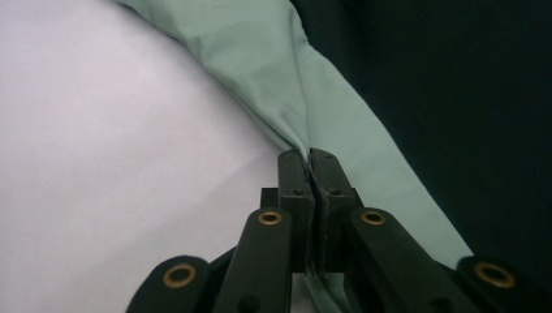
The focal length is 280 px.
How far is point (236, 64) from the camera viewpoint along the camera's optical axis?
0.120m

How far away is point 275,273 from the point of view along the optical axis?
55 millimetres

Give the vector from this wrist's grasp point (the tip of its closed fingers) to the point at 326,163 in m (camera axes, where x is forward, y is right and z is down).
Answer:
(-0.023, 0.006, -0.005)

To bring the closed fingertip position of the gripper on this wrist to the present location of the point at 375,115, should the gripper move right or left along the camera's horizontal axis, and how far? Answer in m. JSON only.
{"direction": "right", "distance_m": 0.034}

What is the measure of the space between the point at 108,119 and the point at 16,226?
0.176 feet

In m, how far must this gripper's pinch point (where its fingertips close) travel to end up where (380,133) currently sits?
0.038

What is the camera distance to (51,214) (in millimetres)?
108

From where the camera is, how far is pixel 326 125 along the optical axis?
0.384 feet

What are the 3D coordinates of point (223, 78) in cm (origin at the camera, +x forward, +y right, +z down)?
(11.8, -2.2, -3.2)

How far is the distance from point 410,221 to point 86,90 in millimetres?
155

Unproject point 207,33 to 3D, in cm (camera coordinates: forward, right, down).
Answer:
(13.2, -3.2, -5.8)

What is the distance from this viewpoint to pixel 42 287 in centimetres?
9.6

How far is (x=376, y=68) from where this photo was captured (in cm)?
14.3

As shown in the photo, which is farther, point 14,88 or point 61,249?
point 14,88

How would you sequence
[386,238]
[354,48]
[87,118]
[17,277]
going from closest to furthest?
[386,238], [17,277], [87,118], [354,48]

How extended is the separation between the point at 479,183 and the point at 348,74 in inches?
3.00

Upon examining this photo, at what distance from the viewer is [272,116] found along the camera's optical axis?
4.05 inches

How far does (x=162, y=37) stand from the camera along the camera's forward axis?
0.517ft

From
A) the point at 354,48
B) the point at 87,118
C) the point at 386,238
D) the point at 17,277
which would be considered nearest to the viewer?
the point at 386,238

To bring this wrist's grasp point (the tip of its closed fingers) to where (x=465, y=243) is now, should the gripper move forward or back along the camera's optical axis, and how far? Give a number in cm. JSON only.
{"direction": "back", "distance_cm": 2.2}

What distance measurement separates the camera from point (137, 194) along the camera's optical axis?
0.113m

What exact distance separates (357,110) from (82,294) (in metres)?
0.125

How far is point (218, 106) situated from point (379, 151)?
0.250ft

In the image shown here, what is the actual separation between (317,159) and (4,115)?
0.144m

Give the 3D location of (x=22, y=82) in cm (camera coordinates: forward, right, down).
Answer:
(13.8, -12.5, -3.6)

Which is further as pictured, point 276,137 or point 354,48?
point 354,48

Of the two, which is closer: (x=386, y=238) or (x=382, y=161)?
(x=386, y=238)
